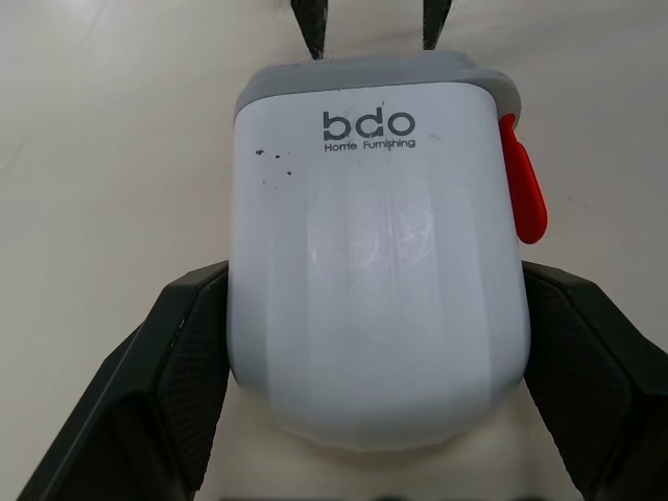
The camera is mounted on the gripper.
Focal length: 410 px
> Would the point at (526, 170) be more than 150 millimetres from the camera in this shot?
no
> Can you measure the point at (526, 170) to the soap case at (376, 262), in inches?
about 1.9 inches
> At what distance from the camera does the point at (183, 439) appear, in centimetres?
about 6.5 centimetres
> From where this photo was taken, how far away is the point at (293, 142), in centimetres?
about 8.7 centimetres
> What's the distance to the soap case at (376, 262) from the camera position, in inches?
about 3.0 inches
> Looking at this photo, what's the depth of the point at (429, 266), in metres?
about 0.075 metres
